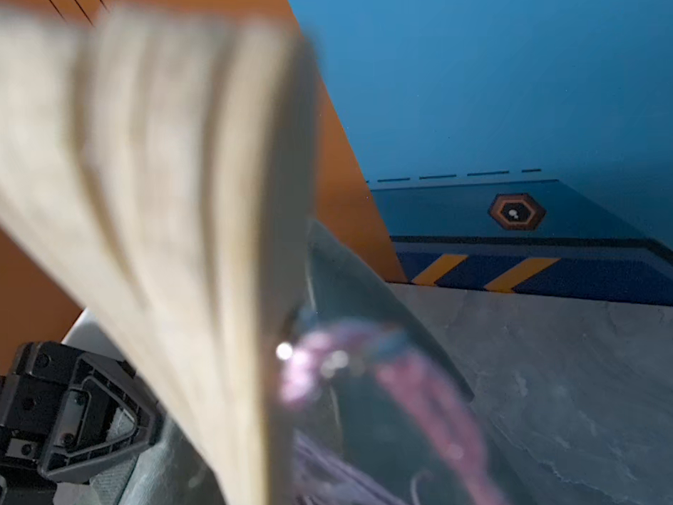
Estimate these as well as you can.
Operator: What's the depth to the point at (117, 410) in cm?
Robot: 24.4 centimetres.
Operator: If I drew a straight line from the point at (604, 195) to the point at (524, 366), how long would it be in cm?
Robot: 16.1 centimetres.
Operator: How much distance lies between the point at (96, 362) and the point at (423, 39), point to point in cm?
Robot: 31.9 centimetres.
